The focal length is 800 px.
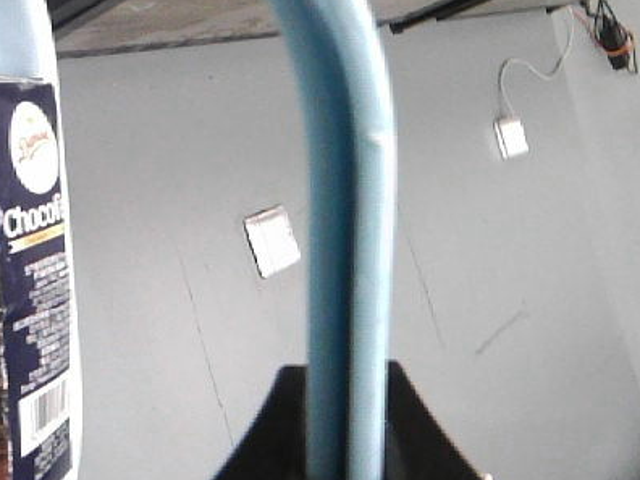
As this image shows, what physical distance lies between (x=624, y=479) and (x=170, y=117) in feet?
6.50

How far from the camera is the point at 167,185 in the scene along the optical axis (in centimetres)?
132.6

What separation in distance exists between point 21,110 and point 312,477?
0.511 feet

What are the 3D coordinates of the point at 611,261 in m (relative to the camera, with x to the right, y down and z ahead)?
(1.046, 0.075, 2.844)

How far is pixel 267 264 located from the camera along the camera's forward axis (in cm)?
147.7

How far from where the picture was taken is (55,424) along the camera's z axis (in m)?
0.23

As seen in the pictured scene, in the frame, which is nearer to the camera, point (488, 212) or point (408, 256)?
point (408, 256)

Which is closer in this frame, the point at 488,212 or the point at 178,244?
the point at 178,244

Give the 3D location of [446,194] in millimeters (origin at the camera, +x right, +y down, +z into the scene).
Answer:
(325, -116, 2025)

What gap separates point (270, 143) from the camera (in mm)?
1542

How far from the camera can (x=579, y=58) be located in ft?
9.74

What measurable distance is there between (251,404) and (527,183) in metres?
1.35

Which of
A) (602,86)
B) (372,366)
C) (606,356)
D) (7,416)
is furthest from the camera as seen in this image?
(602,86)

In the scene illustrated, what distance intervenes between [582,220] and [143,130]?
1.83 meters

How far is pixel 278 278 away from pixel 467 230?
751 millimetres

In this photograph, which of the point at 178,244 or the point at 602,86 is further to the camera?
the point at 602,86

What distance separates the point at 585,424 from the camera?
242.2 centimetres

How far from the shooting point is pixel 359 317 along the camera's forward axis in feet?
0.28

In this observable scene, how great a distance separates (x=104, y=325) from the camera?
3.906ft

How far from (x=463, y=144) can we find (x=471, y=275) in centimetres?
36.0

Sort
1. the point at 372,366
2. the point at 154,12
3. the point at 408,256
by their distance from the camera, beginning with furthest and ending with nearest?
the point at 408,256 → the point at 154,12 → the point at 372,366

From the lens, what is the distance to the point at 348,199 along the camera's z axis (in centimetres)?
8.3

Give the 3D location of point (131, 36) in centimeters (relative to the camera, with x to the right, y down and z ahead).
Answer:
(-25.4, -27.5, 107.7)
